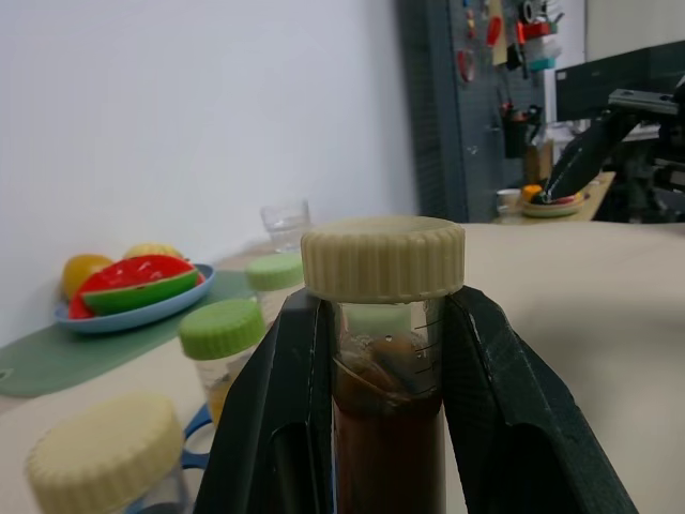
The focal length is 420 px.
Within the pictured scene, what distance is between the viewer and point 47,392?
382mm

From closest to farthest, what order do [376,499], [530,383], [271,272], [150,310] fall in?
[530,383]
[376,499]
[271,272]
[150,310]

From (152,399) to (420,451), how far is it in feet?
0.262

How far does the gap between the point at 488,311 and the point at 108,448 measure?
0.322 ft

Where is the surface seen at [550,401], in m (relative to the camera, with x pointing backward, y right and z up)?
(-0.061, 0.030, -0.021)

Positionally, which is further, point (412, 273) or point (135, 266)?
point (135, 266)

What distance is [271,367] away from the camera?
6.6cm

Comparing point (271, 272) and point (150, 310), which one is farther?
point (150, 310)

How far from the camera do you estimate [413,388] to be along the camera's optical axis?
0.079 m

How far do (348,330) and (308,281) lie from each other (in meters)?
0.013

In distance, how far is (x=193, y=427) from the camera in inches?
11.42

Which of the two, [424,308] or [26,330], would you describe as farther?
[26,330]

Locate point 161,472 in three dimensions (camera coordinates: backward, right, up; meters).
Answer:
(-0.112, -0.049, -0.058)

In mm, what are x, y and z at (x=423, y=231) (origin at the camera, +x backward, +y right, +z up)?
(-75, 14, 5)

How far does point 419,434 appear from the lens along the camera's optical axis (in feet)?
0.267

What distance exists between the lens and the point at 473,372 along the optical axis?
6.7 centimetres

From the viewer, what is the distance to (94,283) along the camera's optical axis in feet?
1.660

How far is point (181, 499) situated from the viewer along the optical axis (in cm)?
12.1

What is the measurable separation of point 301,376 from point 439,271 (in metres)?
0.031

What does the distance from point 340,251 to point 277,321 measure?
0.056ft

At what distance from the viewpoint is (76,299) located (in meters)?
0.495

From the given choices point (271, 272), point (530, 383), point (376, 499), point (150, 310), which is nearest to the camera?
point (530, 383)

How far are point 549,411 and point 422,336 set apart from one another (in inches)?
0.99
